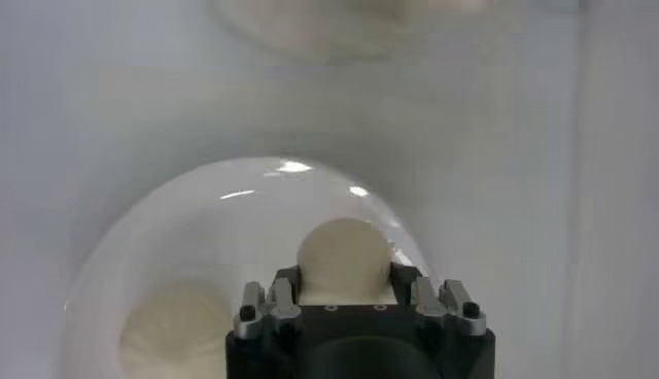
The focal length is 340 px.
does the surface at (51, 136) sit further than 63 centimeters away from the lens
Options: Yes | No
No
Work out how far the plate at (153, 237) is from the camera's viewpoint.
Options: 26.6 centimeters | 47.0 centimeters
26.6 centimeters
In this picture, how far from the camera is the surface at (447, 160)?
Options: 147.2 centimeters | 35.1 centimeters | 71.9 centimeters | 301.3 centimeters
35.1 centimeters
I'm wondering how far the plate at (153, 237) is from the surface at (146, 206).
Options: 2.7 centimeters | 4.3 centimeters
2.7 centimeters
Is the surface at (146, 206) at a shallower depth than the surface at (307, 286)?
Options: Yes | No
No
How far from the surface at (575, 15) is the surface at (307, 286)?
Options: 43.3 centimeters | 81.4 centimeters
43.3 centimeters
